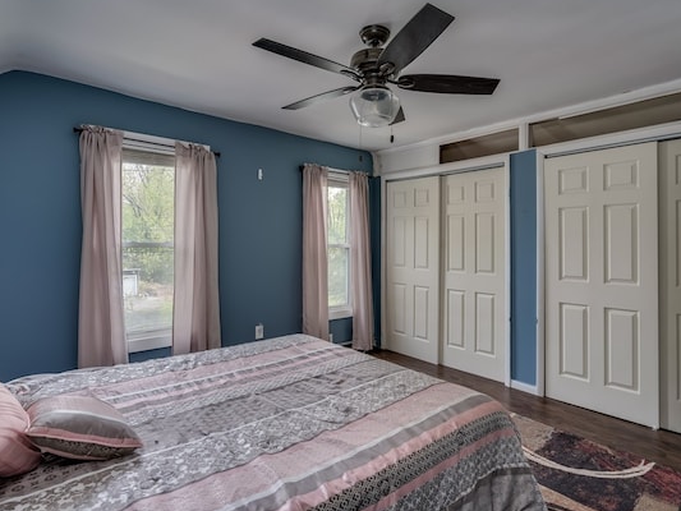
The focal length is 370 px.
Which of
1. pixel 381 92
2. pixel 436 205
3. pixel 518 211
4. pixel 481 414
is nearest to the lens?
pixel 481 414

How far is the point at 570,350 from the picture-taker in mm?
3085

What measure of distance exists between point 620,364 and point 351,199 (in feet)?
9.97

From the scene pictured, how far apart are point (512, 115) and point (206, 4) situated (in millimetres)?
2656

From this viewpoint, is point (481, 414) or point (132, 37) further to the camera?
point (132, 37)

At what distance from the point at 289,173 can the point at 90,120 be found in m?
1.73

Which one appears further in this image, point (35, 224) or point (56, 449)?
point (35, 224)

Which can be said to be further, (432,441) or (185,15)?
(185,15)

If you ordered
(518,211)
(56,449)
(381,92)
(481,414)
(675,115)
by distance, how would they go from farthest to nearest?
(518,211) → (675,115) → (381,92) → (481,414) → (56,449)

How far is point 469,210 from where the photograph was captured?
3.84 metres

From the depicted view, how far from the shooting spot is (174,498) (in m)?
1.06

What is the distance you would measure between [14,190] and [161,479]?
2.42 meters

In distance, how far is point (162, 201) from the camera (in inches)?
127

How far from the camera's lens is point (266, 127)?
3755 millimetres

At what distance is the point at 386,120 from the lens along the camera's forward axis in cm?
201

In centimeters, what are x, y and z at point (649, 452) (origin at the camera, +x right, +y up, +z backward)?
(204, -130, -233)

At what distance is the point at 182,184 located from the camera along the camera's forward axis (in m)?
3.19

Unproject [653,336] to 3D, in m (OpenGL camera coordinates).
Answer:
(2.34, -0.61, -2.64)

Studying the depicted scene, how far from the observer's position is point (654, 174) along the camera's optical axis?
2613mm

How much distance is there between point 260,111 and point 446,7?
1.97 metres

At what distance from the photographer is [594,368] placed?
294 cm

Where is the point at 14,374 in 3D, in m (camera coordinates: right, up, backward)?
(-2.18, -0.80, -2.58)

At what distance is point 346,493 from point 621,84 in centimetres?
320
